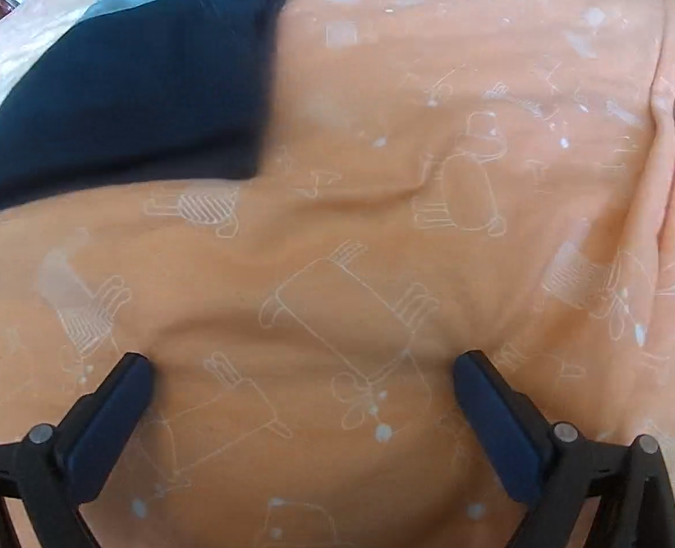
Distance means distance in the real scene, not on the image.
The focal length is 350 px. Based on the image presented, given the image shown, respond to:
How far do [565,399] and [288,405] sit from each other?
0.290 feet

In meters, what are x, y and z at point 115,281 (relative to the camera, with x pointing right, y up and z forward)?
(-0.083, -0.004, 0.113)

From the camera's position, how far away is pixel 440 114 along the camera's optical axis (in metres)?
0.15

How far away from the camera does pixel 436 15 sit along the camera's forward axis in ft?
0.67

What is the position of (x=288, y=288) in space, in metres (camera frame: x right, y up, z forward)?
(-0.016, -0.005, 0.113)

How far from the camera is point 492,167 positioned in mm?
130

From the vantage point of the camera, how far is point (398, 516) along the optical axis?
8.4cm

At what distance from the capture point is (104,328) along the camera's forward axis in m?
0.11

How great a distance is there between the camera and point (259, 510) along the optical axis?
83 millimetres

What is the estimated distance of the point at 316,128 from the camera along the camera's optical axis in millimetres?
147

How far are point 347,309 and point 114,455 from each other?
3.21 inches

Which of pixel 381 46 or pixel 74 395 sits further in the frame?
pixel 381 46

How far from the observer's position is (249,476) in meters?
0.09

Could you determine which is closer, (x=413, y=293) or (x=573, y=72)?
(x=413, y=293)

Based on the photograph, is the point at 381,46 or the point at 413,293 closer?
the point at 413,293

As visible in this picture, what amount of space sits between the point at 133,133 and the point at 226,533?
16.3 centimetres

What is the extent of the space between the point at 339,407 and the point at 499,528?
0.07 metres

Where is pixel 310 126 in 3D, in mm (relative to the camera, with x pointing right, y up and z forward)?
(-11, 66, 149)

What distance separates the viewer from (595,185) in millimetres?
125

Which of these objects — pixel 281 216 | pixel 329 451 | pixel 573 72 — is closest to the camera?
pixel 329 451

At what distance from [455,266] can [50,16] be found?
0.83 meters

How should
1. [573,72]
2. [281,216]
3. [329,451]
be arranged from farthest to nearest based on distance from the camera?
1. [573,72]
2. [281,216]
3. [329,451]

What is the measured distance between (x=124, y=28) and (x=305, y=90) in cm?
16.4
